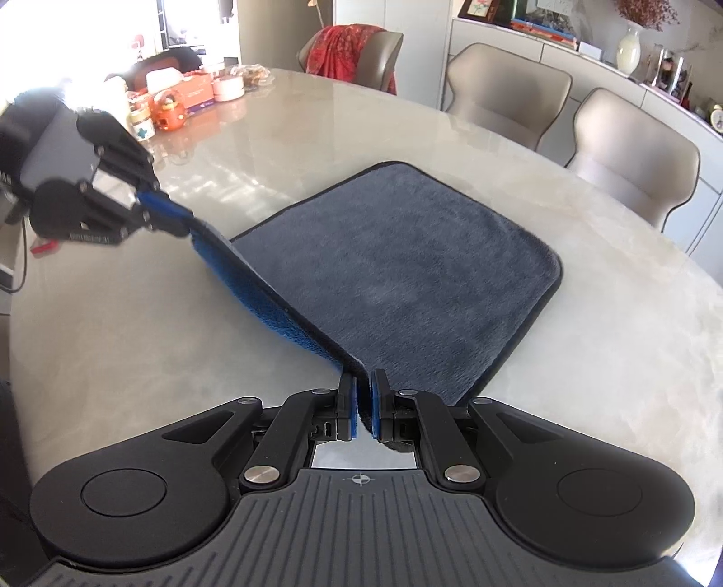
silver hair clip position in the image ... No silver hair clip in view.
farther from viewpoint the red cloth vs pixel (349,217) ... The red cloth.
